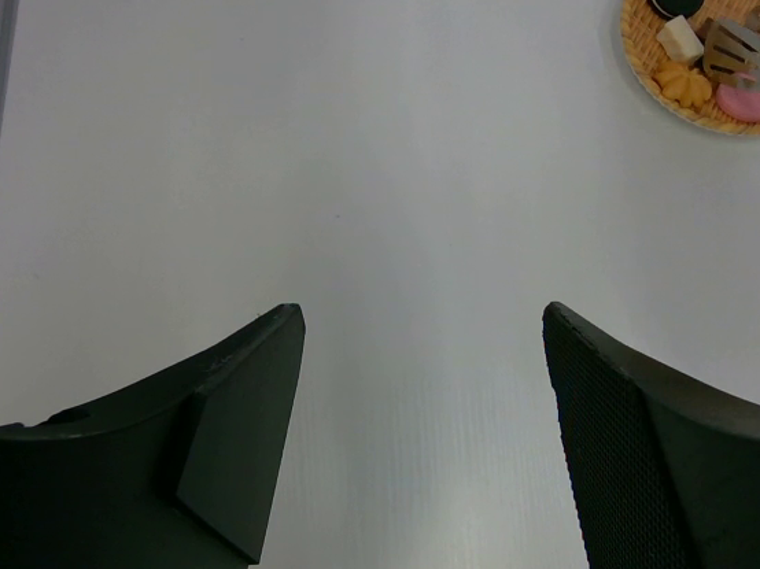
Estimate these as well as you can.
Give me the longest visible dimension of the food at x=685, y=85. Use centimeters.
4.3
